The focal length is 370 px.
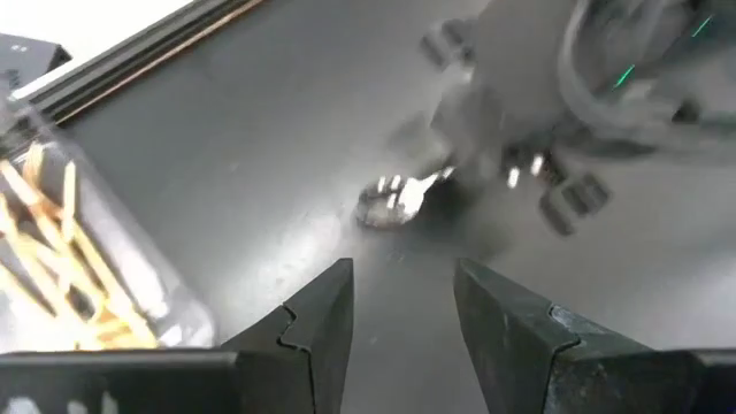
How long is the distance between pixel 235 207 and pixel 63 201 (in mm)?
135

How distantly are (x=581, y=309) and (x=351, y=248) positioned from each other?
215 mm

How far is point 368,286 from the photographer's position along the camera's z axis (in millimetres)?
318

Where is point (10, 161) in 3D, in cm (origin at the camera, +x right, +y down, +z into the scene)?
(-29.4, -4.0, 30.1)

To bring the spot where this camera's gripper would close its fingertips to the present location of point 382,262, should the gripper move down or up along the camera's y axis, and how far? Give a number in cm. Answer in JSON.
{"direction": "down", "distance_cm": 2.6}

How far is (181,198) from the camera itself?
31.8 cm

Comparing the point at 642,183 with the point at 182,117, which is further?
the point at 642,183

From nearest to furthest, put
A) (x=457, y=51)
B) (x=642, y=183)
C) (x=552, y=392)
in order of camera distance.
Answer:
1. (x=552, y=392)
2. (x=457, y=51)
3. (x=642, y=183)

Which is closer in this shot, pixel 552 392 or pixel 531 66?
pixel 552 392

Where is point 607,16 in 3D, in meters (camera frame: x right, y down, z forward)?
(0.088, -0.072, 0.137)

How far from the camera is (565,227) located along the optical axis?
0.26 metres

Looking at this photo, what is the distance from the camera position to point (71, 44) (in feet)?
2.18

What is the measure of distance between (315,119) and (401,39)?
0.13 metres

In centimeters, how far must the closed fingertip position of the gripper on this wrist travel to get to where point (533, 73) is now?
11.1

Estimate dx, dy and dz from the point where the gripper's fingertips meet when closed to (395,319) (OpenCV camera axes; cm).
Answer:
(1.0, 7.2, 20.3)

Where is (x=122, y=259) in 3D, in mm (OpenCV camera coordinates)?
(-201, 39, 298)

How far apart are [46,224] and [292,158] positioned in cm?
20.0

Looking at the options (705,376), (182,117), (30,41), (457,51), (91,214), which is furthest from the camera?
(30,41)

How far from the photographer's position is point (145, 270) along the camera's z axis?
298mm

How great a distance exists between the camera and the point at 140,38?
1.114 feet

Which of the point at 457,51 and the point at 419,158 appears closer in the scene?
the point at 457,51

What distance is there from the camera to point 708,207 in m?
0.38

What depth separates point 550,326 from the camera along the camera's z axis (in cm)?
6.6

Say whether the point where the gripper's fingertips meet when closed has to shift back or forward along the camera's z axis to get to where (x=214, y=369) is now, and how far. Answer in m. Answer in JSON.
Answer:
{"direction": "back", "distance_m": 0.075}

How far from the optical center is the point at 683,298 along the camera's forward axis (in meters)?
0.35

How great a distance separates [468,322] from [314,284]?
0.04 metres

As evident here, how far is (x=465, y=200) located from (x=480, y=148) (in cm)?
13.6
